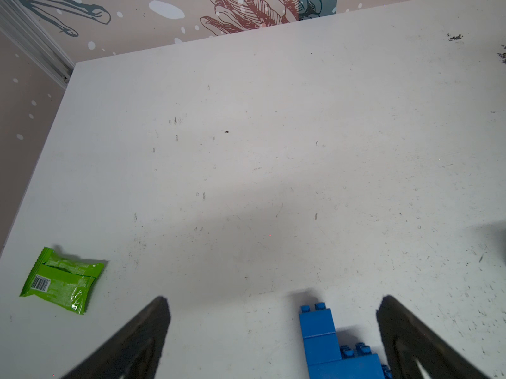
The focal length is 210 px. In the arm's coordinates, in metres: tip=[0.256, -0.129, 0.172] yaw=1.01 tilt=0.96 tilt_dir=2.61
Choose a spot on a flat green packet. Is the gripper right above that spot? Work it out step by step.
Flat green packet: pixel (61, 282)
Going straight down, the gripper lands at: (279, 306)
Gap right in the image ~ -0.259 m
Gap up in the image ~ 0.026 m
Image right, in the arm's axes = (cos(yaw), sin(yaw)) = (cos(1.01), sin(1.01)) = (0.532, 0.847)
Image up, in the arm's axes = (-sin(yaw), cos(yaw)) = (-0.847, 0.532)
Move = gap right * image right + gap up * image up = -0.259 * (0.532, 0.847) + 0.026 * (-0.847, 0.532) = (-0.160, -0.206) m
New position = tip + move = (0.256, -0.129) + (-0.160, -0.206) = (0.096, -0.335) m
Distance to move = sqrt((-0.160)**2 + (-0.206)**2) = 0.261 m
Lined up (within 0.02 m)? 0.261 >= 0.02, so no
